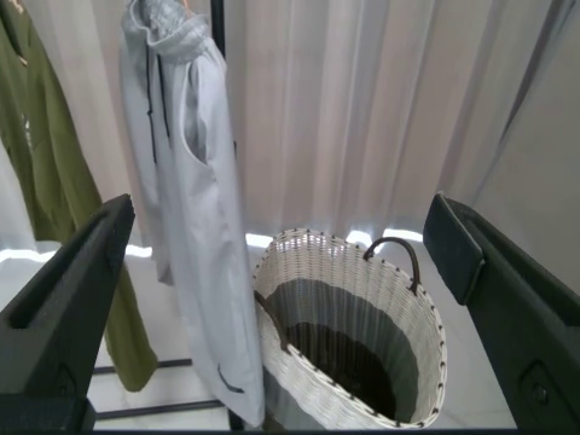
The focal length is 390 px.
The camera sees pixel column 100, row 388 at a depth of 1036 millimeters.
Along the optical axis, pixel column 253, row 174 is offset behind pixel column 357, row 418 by 873 millimeters.
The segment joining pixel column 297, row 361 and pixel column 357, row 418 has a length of 127 millimeters.
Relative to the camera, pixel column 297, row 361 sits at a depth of 677 millimeters.
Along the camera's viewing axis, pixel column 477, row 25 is 1352 millimeters out.
